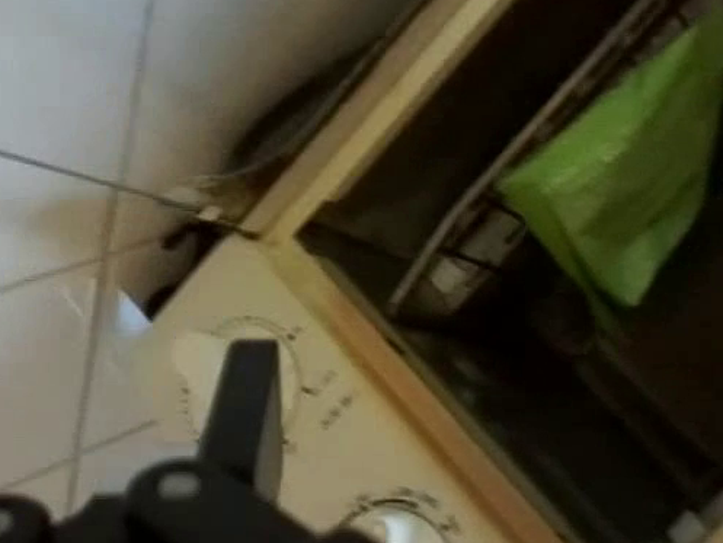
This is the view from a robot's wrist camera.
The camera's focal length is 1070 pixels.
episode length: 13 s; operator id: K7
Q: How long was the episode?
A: The episode was 13 s long.
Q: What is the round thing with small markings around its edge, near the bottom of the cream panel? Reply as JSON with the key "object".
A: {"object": "dial"}
Q: How far into the scene is the surface at (277, 204), counting from the camera? Use a full sentence.
A: The estimated depth of the surface at (277, 204) from the camera is 329 millimeters.
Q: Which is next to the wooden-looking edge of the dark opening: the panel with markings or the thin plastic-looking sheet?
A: The panel with markings is next to the wooden-looking edge.
Q: Of the surface at (386, 270) and the green packet seen at (624, 162), which sits deeper in the scene? Use a full sentence.
A: Measured from the camera, the farther of the surface at (386, 270) and the green packet seen at (624, 162) is the surface at (386, 270).
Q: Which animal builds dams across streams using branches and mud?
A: The beaver
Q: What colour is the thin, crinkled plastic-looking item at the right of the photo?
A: It is bright green.
